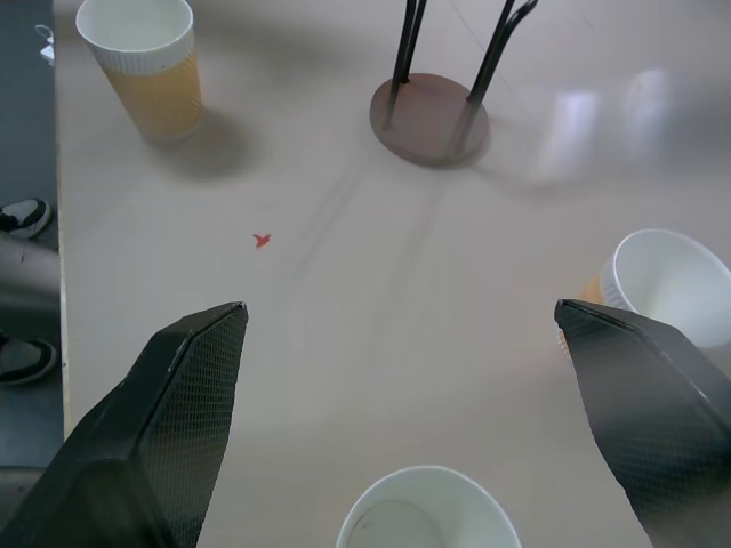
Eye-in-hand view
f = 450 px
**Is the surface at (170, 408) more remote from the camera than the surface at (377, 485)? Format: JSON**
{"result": false}

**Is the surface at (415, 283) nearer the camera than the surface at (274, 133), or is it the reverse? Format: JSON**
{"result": "surface at (415, 283)"}

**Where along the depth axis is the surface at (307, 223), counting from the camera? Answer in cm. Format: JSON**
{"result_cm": 33.0}

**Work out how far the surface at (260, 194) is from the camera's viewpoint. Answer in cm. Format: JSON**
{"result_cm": 33.7}

